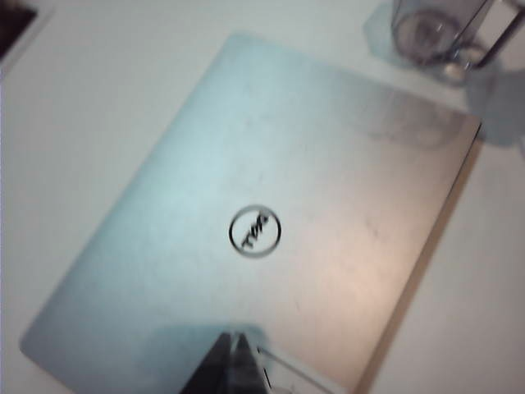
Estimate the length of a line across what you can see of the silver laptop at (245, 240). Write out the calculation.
Actual size ~ 22.3 cm
Opposite edges: (128, 185), (392, 310)
Size in pixels = sqrt((392 - 128)**2 + (310 - 185)**2) = 292 px
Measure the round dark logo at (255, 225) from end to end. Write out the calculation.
Actual size ~ 4.0 cm
Opposite edges: (255, 205), (255, 257)
Size in pixels = 257 - 205 = 52 px
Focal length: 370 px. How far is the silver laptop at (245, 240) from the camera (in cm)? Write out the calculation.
Distance from the camera = focal length * actual size / size in pixels = 370 * 22.3 / 292 = 28.3 cm
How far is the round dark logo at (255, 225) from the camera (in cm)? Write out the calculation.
Distance from the camera = focal length * actual size / size in pixels = 370 * 4.0 / 52 = 28.5 cm
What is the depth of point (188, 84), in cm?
35.4
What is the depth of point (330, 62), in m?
0.344
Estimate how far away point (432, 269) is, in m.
0.280
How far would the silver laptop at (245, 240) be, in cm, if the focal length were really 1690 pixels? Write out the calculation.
Distance from the camera = focal length * actual size / size in pixels = 1690 * 22.3 / 292 = 129.1 cm
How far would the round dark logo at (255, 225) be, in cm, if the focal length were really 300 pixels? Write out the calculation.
Distance from the camera = focal length * actual size / size in pixels = 300 * 4.0 / 52 = 23.1 cm
